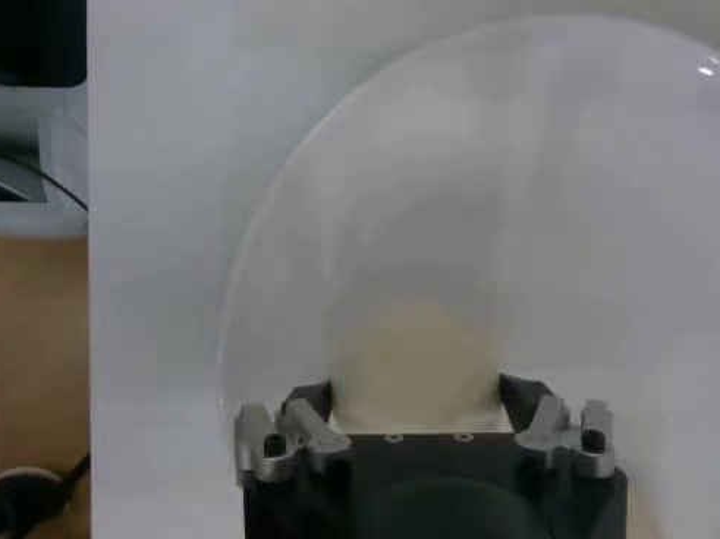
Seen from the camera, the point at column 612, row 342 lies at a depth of 231 mm.
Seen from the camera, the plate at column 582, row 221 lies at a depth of 228 mm.
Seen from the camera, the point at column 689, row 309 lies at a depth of 228 mm.
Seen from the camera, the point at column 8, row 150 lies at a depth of 766 mm.
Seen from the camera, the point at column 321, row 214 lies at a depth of 224 mm.
